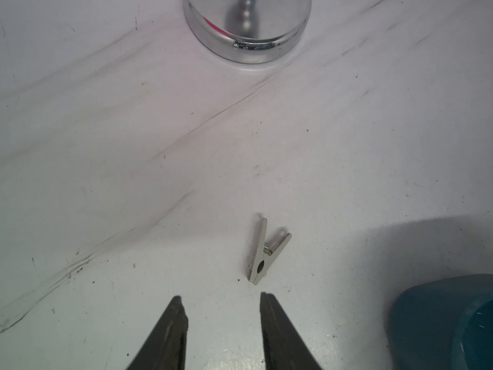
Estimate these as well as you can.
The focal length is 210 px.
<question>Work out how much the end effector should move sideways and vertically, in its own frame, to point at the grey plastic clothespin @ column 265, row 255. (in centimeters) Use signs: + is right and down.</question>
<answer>[+4.5, +5.0]</answer>
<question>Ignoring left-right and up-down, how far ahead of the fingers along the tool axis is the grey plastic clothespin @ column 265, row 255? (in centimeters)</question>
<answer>7.9</answer>
